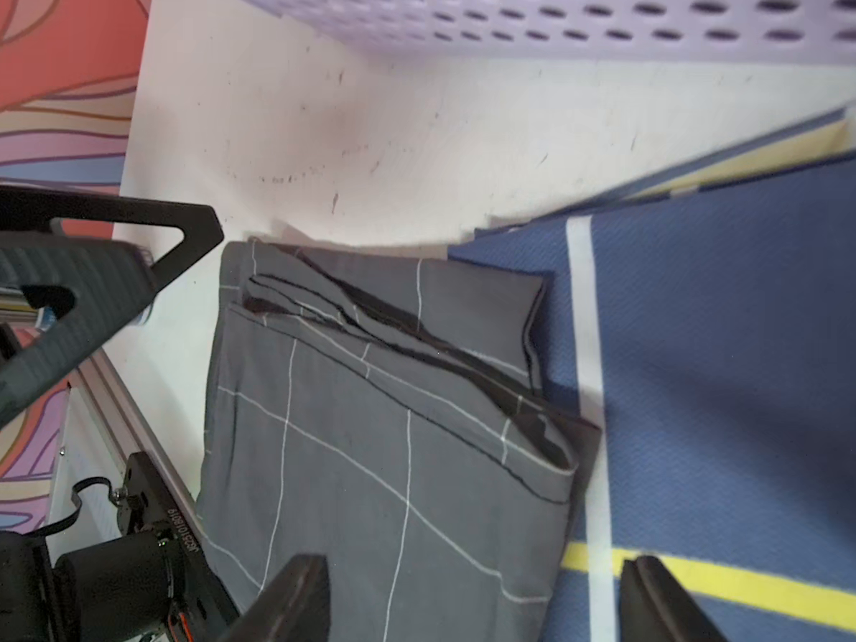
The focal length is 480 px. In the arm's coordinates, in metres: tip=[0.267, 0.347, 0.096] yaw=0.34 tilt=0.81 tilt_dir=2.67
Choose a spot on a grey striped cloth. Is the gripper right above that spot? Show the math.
Grey striped cloth: at (393, 455)
Going straight down, the gripper lands at: (630, 495)
Gap right in the picture ≈ -0.108 m
Gap up in the picture ≈ 0.000 m
Picture right, in the arm's axes = (cos(yaw), sin(yaw)) = (cos(0.34), sin(0.34)) = (0.943, 0.333)
Picture up, in the arm's axes = (-sin(yaw), cos(yaw)) = (-0.333, 0.943)
Move = gap right × picture right + gap up × picture up = -0.108 × (0.943, 0.333) + 0.000 × (-0.333, 0.943) = (-0.102, -0.036) m
Goal = tip + move = (0.267, 0.347) + (-0.102, -0.036) = (0.165, 0.311) m
Distance to move = √((-0.102)² + (-0.036)²) = 0.108 m
Lined up (within 0.02 m)? 0.108 ≥ 0.02, so no
